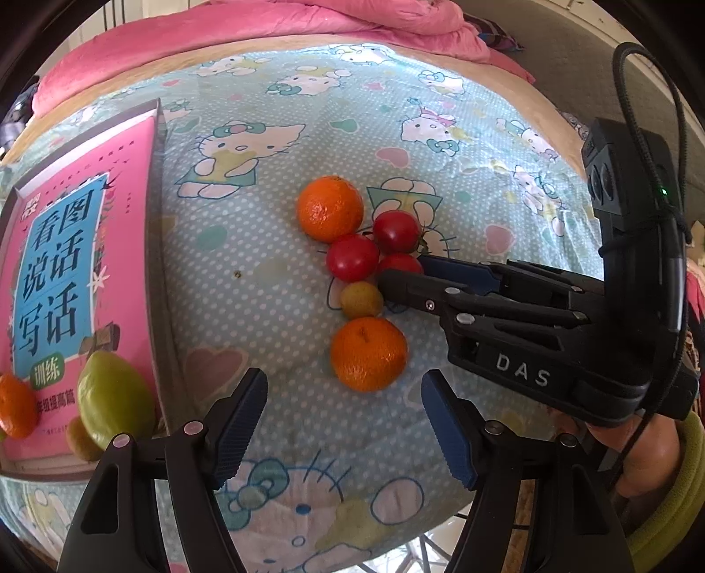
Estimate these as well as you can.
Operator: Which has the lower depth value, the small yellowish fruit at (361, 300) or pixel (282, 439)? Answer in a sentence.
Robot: I'd say pixel (282, 439).
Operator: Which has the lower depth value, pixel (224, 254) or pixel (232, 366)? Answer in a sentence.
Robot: I'd say pixel (232, 366).
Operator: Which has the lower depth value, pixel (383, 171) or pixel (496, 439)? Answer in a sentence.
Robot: I'd say pixel (496, 439).
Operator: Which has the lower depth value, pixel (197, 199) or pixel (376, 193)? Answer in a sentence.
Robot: I'd say pixel (197, 199).
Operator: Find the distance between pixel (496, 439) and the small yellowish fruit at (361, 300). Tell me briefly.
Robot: Just about 100 mm.
